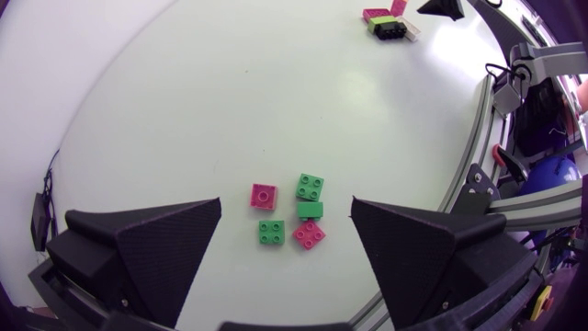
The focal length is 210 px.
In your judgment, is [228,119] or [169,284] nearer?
[169,284]

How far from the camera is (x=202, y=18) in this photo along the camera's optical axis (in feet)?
1.420

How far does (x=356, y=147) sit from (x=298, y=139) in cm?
8.8

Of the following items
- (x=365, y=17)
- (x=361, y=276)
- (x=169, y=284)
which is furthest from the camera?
(x=365, y=17)

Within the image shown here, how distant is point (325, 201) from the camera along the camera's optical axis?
0.278 meters

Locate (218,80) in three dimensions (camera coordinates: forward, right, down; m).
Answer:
(0.359, -0.122, -0.128)

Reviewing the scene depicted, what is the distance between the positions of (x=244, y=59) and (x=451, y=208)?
1.399ft

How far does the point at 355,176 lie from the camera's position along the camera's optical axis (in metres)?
0.282

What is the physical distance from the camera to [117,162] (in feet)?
1.124

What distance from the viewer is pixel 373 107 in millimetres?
309

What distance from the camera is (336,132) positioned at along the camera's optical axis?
304 millimetres

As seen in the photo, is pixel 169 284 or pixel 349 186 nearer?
pixel 169 284

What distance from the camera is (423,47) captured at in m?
0.334

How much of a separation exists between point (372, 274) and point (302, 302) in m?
0.106

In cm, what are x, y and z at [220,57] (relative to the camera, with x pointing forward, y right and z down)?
(37.6, -12.6, -18.4)

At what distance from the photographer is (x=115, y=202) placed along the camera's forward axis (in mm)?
317

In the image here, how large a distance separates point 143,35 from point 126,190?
473 millimetres
